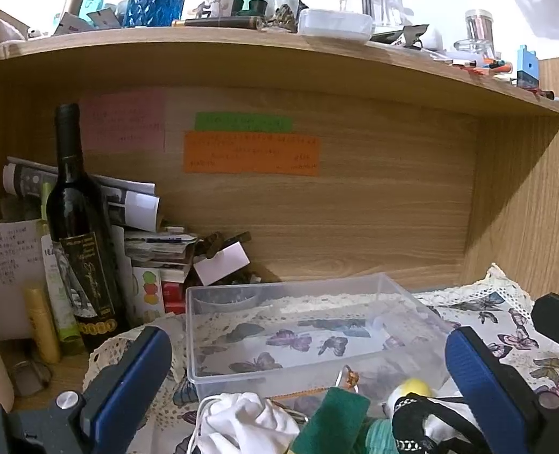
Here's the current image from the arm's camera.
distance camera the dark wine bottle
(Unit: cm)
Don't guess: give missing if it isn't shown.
Roughly 28.5 centimetres.
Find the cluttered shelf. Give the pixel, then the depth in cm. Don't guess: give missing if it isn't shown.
(255, 49), 27.0 centimetres
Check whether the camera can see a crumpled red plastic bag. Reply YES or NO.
NO.
